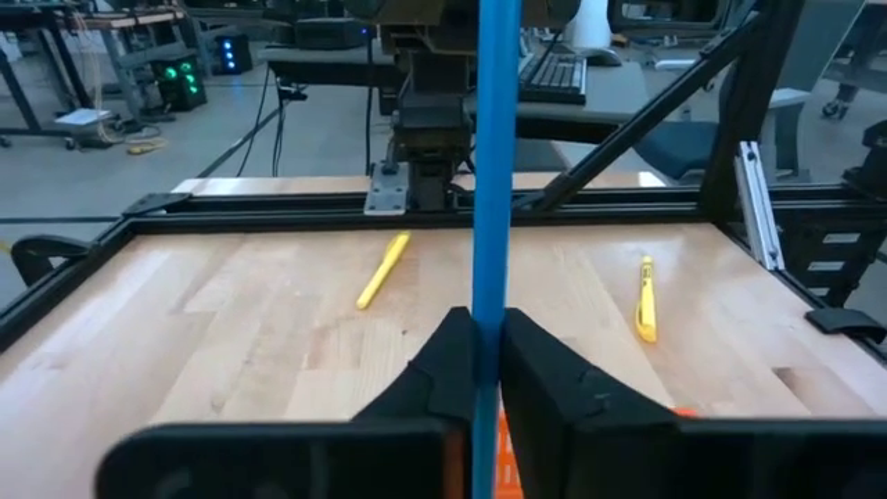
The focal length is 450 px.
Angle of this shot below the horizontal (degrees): 32°
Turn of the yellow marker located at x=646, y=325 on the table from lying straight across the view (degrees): 69°
